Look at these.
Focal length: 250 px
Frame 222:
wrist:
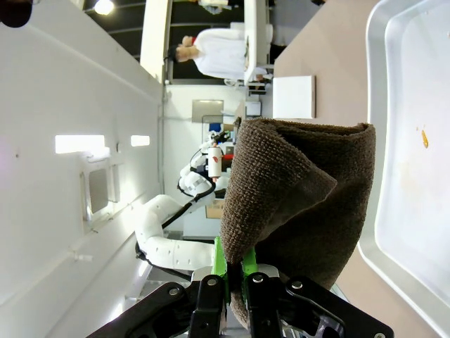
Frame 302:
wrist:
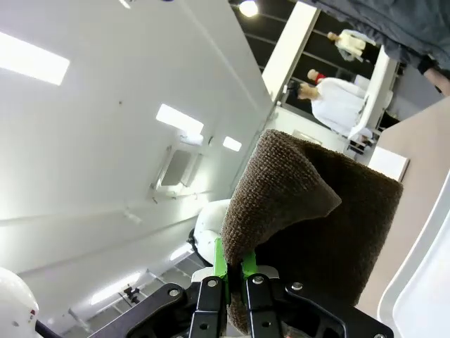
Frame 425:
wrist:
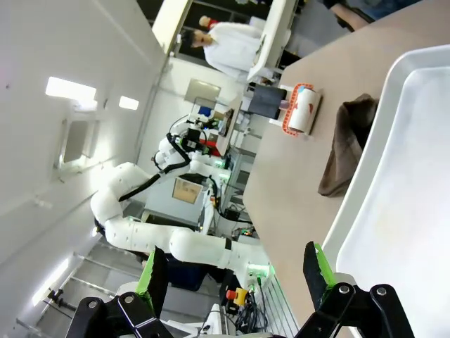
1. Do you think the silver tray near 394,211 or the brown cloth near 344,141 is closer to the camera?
silver tray
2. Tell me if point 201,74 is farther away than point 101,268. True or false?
True.
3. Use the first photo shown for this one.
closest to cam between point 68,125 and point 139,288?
point 68,125
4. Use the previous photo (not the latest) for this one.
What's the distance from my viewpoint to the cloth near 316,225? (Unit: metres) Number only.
0.14
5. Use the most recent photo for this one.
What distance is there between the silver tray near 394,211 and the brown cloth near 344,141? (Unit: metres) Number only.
0.15
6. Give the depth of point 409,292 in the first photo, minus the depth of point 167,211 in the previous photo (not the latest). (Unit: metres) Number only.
-3.34
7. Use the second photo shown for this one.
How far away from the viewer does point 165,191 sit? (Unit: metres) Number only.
3.25
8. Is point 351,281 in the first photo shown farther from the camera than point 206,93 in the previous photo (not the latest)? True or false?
False.
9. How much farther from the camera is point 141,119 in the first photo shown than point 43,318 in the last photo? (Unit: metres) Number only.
2.27
